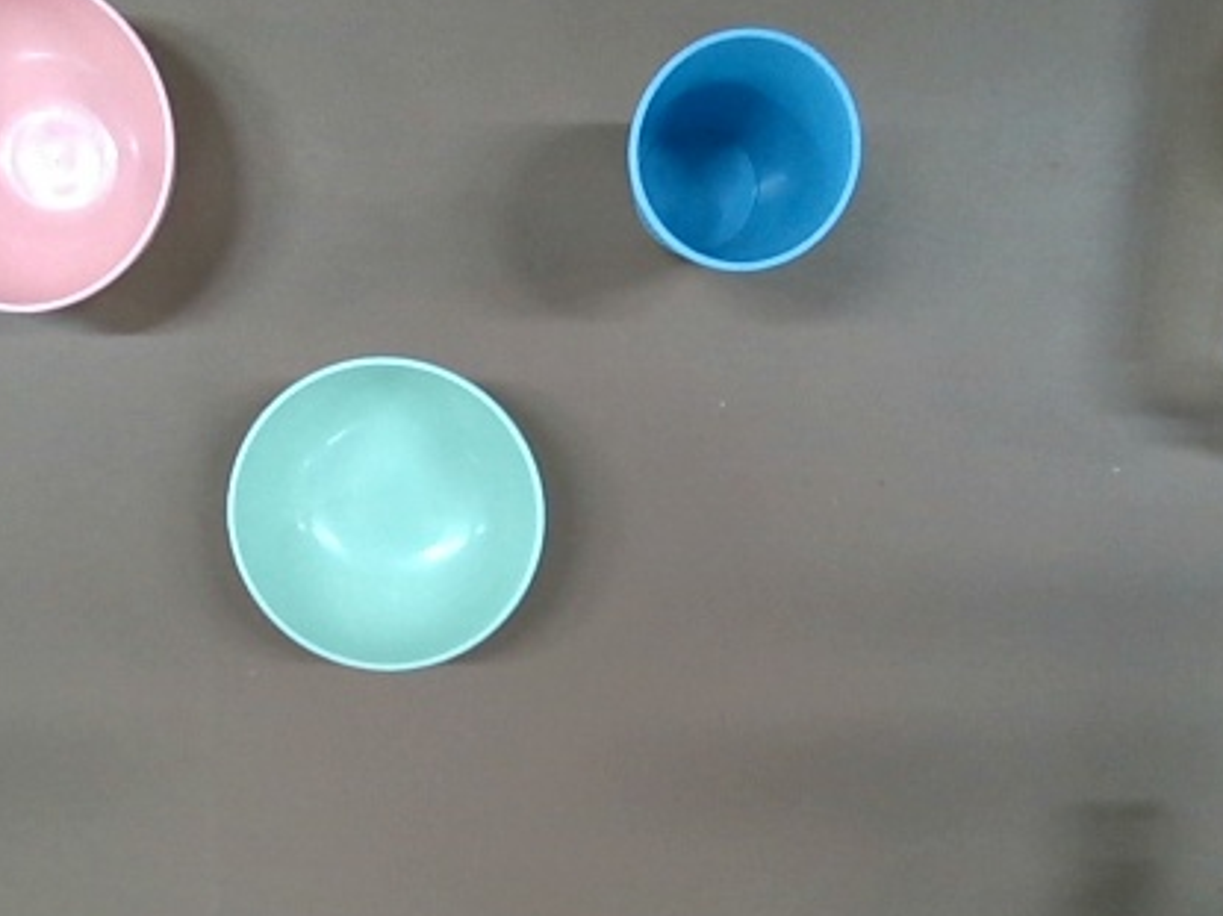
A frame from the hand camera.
<question>If the pink bowl near (x=7, y=131) were pushed to the right in the image, would it end up nearer the photo's centre?</question>
<answer>yes</answer>
<question>If someone looks at this photo as it is, which side, right or left, should they search for the pink bowl near (x=7, y=131)?</question>
<answer>left</answer>
